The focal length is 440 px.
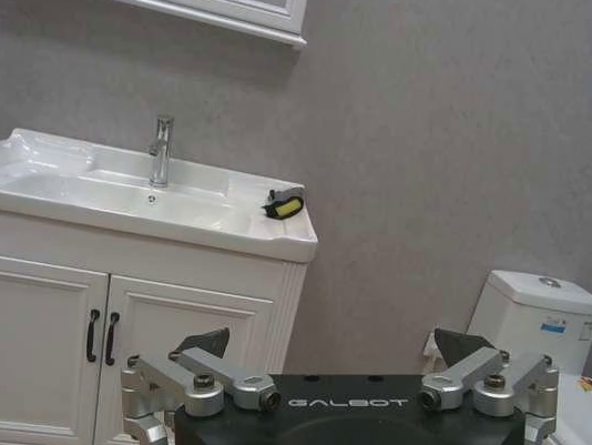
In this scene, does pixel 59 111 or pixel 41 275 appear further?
pixel 59 111

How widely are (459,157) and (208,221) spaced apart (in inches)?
30.68

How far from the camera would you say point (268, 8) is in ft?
3.522

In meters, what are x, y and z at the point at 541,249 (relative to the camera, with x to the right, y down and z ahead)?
(0.830, 0.090, 1.419)

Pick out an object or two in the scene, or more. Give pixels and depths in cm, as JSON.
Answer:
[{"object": "towel", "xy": [286, 203], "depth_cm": 112.2}]

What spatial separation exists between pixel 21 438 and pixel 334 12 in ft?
4.224

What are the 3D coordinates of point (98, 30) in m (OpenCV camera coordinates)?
(-0.520, -0.505, 1.163)

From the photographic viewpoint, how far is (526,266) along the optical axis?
1.432 meters

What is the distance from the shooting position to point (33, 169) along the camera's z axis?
3.677ft

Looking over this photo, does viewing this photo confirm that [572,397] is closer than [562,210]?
Yes

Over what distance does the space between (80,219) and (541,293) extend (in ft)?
4.132

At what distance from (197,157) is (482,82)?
0.866 meters

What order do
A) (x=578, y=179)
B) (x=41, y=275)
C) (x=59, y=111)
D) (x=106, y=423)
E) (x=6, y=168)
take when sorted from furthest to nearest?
1. (x=578, y=179)
2. (x=59, y=111)
3. (x=6, y=168)
4. (x=106, y=423)
5. (x=41, y=275)

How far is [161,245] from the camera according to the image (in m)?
0.852

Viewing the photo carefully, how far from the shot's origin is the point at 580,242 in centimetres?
142.3

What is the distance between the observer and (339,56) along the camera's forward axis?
1219mm

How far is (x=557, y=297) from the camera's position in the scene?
1.275 m

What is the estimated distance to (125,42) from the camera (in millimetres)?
1175
